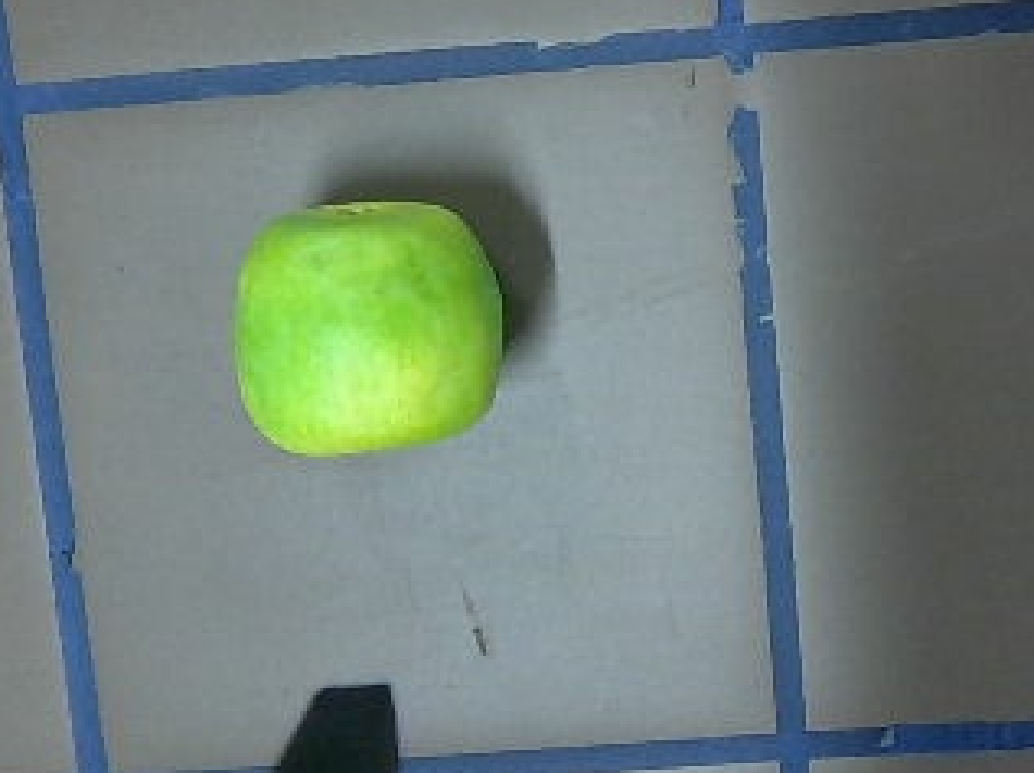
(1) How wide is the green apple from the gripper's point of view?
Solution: about 7.4 cm
